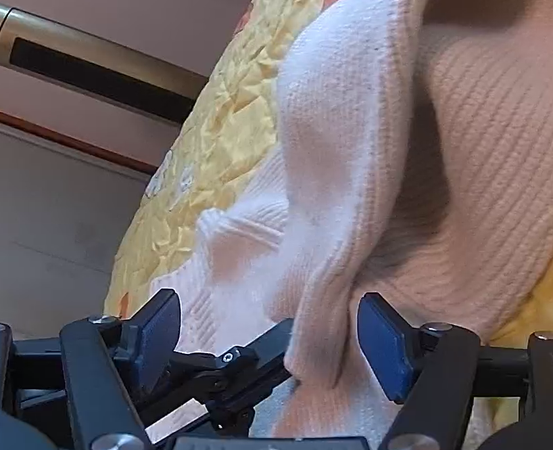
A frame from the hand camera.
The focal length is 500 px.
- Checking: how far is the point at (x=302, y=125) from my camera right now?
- Approx. 178 mm
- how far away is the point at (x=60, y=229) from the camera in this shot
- Approx. 1340 mm
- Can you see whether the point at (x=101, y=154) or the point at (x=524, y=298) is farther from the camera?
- The point at (x=101, y=154)
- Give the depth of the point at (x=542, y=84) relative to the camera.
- Approx. 132 mm
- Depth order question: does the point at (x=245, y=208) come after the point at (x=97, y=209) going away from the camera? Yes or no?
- No
